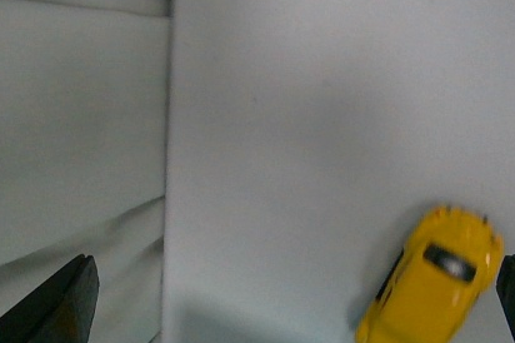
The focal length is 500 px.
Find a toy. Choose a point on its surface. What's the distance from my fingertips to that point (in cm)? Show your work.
Where the fingertips would meet: at (288, 259), depth ≈ 10.2 cm
Toy: at (449, 262), depth ≈ 24.3 cm
Forward = object depth - fingertip depth = 24.3 - 10.2 = 14.1 cm
Right of the fingertips ≈ 9.1 cm
Down from the fingertips ≈ 3.2 cm
Straight-line distance = √(forward² + right² + down²) = √(14.1² + 9.1² + 3.2²) = 17.1 cm
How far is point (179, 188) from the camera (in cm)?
36.8
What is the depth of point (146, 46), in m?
0.330
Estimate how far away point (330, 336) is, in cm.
32.4
